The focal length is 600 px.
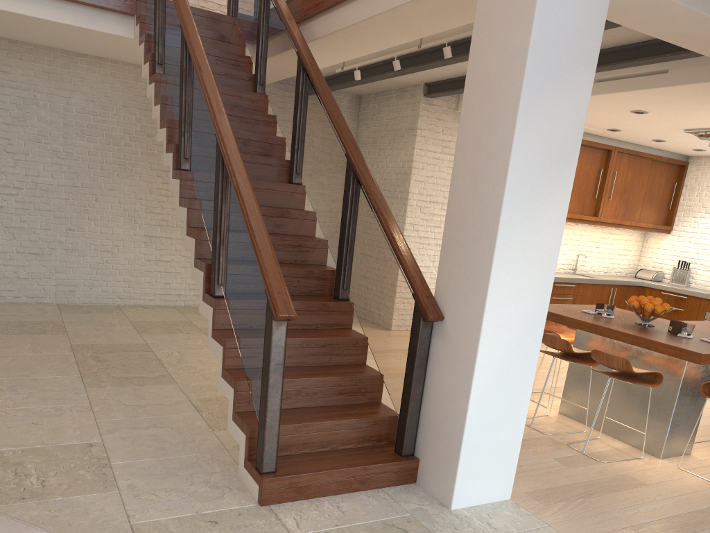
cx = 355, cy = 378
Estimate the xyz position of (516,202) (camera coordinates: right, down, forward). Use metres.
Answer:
(0.80, -0.87, 2.97)

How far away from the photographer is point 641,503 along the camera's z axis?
3.76 meters

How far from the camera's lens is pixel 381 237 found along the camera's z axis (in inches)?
150

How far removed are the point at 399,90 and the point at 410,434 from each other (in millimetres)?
5656

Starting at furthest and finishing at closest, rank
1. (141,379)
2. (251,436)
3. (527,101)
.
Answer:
(141,379)
(251,436)
(527,101)

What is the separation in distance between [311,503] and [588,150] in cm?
711

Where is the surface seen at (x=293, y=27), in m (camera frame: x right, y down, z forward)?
(-0.49, -2.81, 4.83)

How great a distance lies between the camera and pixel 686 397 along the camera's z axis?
14.6 ft

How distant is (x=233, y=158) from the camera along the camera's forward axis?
11.5 ft

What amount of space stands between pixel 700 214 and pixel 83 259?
8.73m

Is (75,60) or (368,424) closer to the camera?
(368,424)

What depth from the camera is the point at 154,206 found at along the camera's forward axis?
25.1ft

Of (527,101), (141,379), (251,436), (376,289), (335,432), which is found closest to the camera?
(527,101)

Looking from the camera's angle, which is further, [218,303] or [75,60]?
[75,60]

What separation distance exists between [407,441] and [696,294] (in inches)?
269

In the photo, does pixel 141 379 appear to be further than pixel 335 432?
Yes

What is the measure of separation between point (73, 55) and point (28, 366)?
13.0ft

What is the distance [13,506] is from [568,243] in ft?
27.3

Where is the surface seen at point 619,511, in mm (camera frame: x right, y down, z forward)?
(1585, 789, 3621)

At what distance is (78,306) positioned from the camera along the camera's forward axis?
7466 millimetres

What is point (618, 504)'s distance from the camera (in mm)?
3713

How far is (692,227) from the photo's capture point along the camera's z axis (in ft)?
30.1

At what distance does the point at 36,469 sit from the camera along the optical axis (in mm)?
3332
